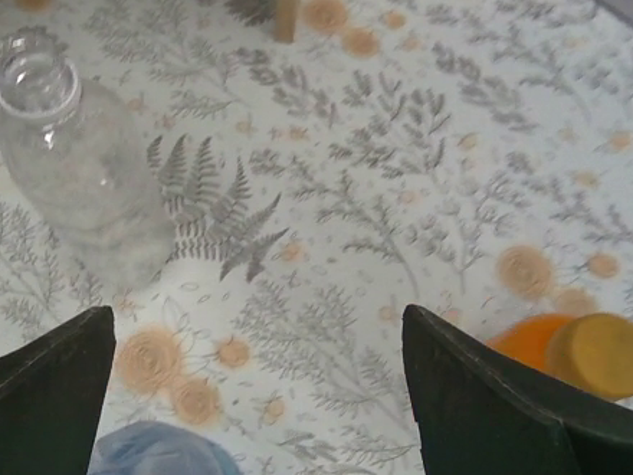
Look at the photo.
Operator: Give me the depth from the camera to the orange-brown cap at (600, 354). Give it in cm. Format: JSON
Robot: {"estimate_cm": 25.4}
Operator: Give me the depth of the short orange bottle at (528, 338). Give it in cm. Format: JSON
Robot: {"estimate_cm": 29.7}
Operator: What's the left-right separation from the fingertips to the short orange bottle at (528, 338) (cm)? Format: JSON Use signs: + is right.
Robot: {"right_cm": 14.2}
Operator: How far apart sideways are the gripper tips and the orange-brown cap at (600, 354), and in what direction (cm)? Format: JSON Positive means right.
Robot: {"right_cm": 15.5}
